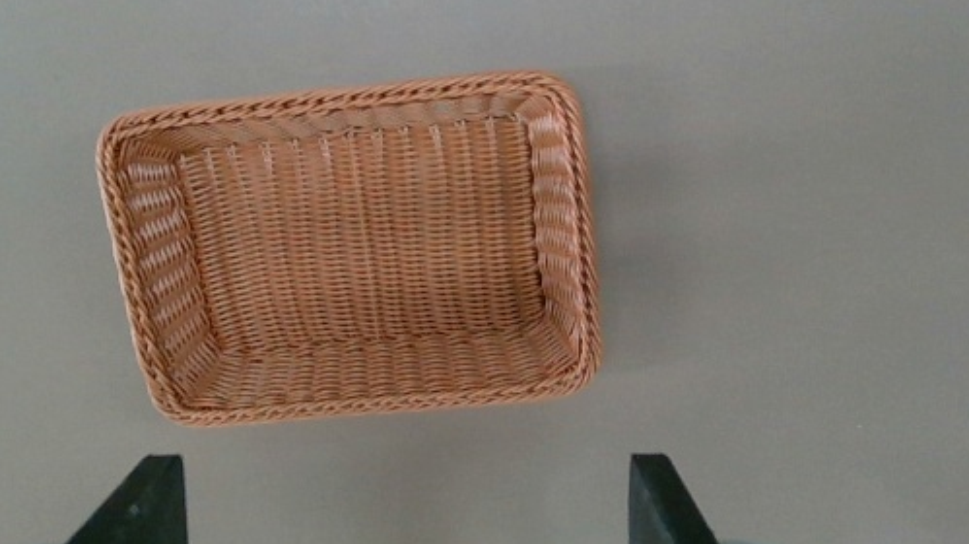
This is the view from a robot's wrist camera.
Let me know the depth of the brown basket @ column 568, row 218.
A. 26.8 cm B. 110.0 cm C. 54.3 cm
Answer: C. 54.3 cm
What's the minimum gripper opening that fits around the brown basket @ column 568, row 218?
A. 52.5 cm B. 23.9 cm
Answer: B. 23.9 cm
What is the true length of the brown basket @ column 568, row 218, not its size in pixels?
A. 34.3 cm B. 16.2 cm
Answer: A. 34.3 cm
